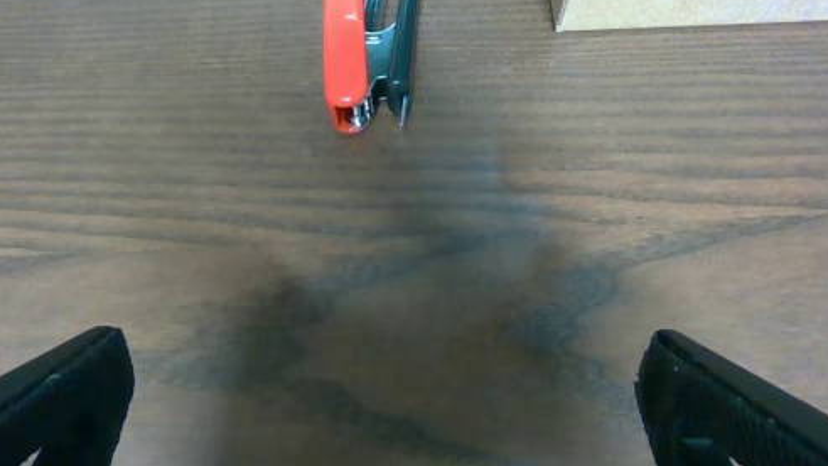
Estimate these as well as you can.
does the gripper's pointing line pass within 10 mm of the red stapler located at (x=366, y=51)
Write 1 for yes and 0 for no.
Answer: 0
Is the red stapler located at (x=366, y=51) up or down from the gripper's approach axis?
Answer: up
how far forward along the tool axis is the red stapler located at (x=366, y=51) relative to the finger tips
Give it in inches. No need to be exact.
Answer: 5
